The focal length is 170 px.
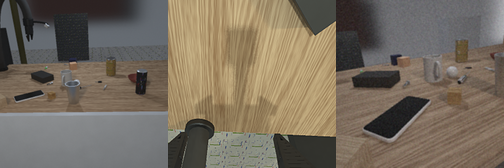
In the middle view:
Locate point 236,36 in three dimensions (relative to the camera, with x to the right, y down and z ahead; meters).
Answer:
(-0.031, -0.090, 0.343)

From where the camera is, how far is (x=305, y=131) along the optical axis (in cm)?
55.0

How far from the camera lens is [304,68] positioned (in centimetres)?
40.3

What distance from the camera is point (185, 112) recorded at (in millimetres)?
452

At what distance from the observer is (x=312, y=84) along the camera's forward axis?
17.03 inches

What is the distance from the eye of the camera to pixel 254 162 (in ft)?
6.577

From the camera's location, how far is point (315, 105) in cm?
47.9

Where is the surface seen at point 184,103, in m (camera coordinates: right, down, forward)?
(-0.183, 0.054, 0.433)

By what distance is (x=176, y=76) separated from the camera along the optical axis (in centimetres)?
38.1

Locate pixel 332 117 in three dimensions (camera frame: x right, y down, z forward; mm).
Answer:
(234, 102, 516)

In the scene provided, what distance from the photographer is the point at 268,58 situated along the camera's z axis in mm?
379

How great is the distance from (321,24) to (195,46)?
23.0cm

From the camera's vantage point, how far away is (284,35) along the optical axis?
353 millimetres
